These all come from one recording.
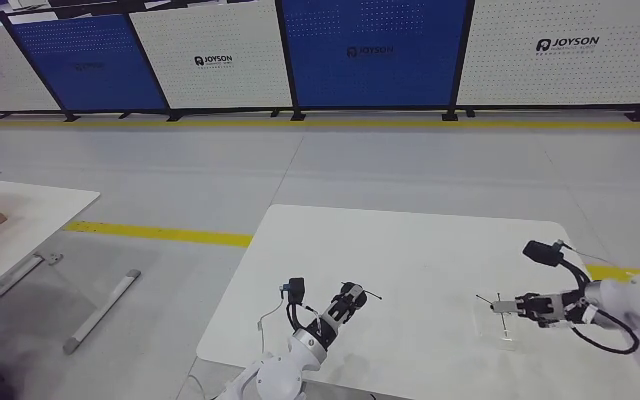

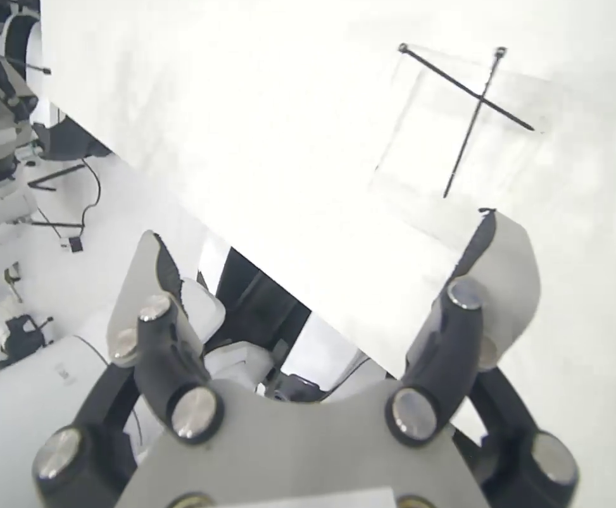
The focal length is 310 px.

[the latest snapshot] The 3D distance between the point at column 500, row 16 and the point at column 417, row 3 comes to six centimetres.
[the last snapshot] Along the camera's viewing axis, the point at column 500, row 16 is sixteen centimetres out.
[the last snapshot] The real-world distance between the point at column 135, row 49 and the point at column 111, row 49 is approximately seven centimetres.
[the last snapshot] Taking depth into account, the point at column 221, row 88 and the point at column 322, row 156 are fifteen centimetres apart.
